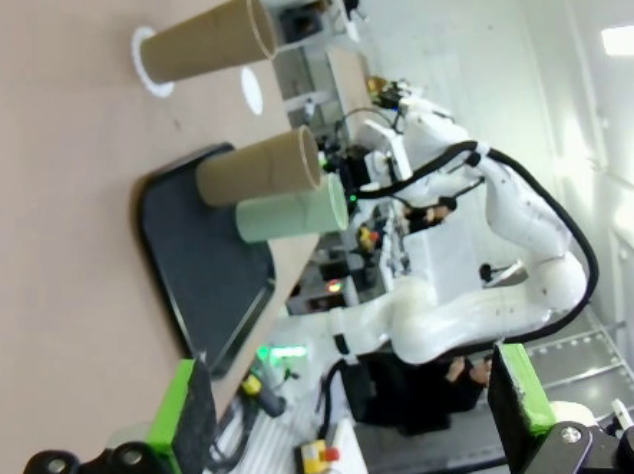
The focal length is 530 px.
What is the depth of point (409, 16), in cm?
513.4
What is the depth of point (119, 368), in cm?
45.4
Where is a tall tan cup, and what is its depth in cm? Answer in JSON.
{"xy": [234, 35], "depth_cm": 59.1}
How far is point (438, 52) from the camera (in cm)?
513.6
